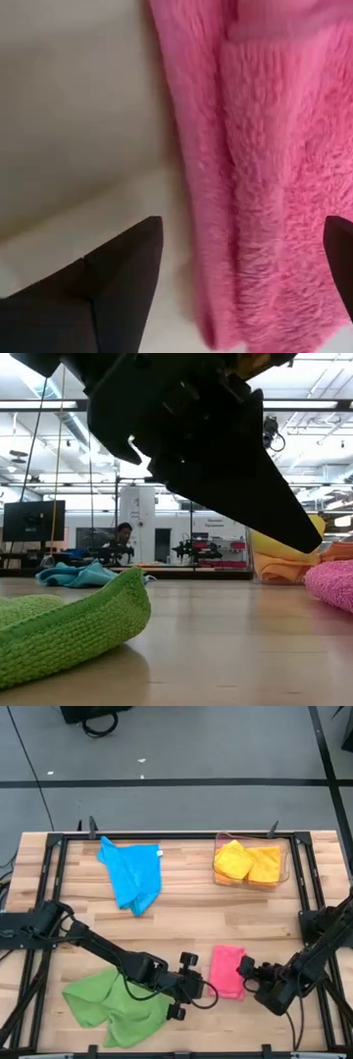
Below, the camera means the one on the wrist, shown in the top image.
- Determine how far the end effector tips are from the pink towel at <302, 139>.
- 1.6 in
